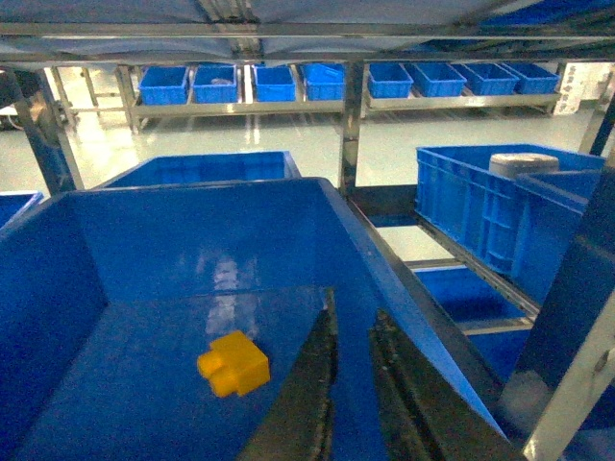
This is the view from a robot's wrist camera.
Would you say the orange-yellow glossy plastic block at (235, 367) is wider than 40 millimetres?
yep
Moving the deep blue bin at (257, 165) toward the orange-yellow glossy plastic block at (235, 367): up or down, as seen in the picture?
down
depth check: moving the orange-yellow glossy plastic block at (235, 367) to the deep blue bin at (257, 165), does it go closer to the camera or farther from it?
farther
